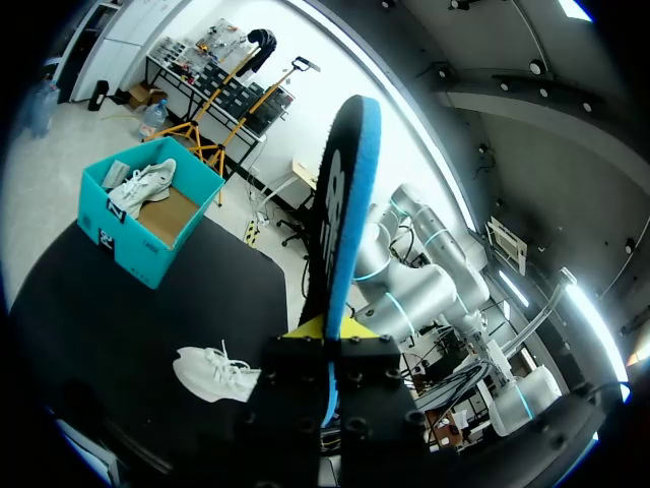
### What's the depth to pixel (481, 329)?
The camera is 0.7 m from pixel (481, 329).

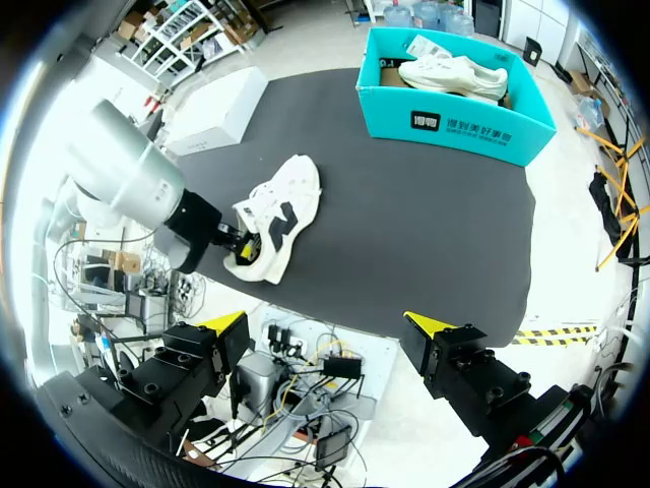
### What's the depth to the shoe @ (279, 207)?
The camera is 0.4 m from the shoe @ (279, 207).

